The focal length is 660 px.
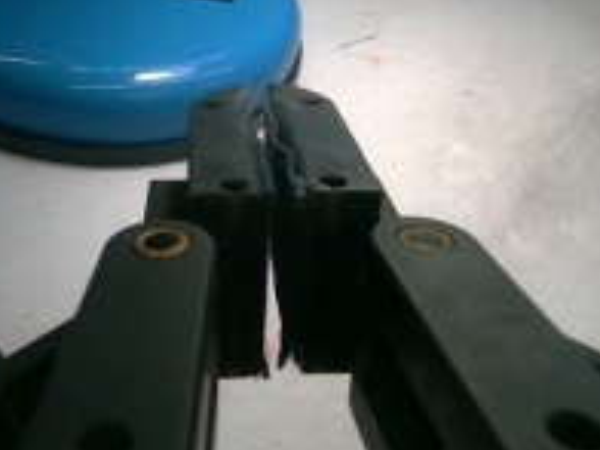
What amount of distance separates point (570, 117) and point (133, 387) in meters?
0.244

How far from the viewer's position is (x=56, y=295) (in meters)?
0.152

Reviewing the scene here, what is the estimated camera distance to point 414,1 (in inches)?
11.76

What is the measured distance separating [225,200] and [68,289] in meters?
0.094

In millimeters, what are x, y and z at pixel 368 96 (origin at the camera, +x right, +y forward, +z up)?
(24, 239, 46)

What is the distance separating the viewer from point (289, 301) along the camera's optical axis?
81mm

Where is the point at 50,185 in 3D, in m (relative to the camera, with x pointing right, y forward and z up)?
(-0.068, 0.174, 0.011)

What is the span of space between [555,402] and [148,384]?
31 millimetres

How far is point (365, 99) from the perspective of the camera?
0.777 ft

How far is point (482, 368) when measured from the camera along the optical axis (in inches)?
2.17

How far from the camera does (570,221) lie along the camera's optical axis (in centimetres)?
21.7

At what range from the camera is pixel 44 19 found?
18.4 centimetres

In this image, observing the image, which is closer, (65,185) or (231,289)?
(231,289)

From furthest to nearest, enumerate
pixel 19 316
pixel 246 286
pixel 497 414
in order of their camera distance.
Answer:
pixel 19 316, pixel 246 286, pixel 497 414

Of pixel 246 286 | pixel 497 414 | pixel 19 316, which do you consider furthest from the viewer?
pixel 19 316

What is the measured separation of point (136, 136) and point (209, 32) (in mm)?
43

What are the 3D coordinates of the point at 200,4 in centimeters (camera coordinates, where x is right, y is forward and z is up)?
(-3.3, 20.9, 7.2)

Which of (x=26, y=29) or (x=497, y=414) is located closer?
(x=497, y=414)

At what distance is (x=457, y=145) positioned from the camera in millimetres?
231

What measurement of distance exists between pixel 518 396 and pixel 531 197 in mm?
178

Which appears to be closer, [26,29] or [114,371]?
[114,371]

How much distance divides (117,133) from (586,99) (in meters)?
0.189

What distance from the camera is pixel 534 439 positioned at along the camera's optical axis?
4.9 centimetres
